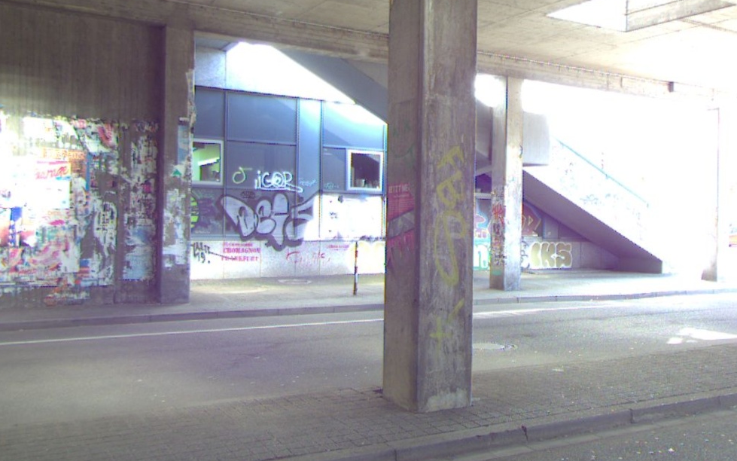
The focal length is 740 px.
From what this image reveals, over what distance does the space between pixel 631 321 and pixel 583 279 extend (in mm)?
6821

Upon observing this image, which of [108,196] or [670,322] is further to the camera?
[108,196]

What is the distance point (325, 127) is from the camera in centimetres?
1779

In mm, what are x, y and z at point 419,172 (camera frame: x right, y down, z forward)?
(362, -390, 5185)

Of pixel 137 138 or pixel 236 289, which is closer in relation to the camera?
pixel 137 138

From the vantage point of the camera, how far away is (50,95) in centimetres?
1187

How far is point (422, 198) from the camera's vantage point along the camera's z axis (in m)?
5.21

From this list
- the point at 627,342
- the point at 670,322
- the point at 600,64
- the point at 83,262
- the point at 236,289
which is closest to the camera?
the point at 627,342

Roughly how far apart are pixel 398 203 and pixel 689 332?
5.74 metres

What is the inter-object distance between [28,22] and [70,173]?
227 centimetres

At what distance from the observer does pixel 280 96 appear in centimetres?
1726

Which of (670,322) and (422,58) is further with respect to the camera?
(670,322)

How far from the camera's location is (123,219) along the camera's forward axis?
12.4 metres

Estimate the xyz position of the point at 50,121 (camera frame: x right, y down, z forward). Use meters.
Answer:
(-4.93, -1.63, 11.85)

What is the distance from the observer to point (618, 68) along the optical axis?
17.3 metres

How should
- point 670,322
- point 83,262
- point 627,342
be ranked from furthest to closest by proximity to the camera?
point 83,262
point 670,322
point 627,342

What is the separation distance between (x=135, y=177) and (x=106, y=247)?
1188 millimetres

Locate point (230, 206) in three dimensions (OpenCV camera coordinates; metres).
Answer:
(-3.05, -0.51, 16.75)

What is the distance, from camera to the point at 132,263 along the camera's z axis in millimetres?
12500

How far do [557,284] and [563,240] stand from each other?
5.59 metres

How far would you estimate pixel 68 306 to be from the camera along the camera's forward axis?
37.7 ft

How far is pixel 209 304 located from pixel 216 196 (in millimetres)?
5178

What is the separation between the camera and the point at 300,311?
11753 mm
